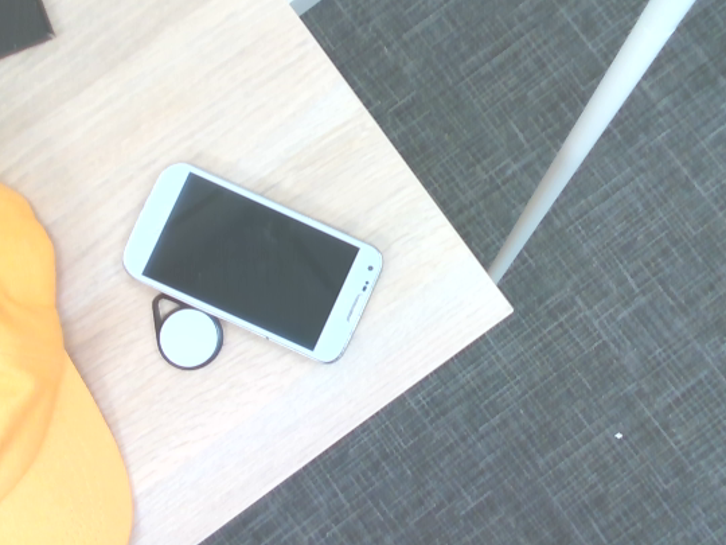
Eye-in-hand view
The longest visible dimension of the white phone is 129mm.
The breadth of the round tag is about 37mm.
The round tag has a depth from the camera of 435mm.
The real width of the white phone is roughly 67mm.
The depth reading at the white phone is 432mm.
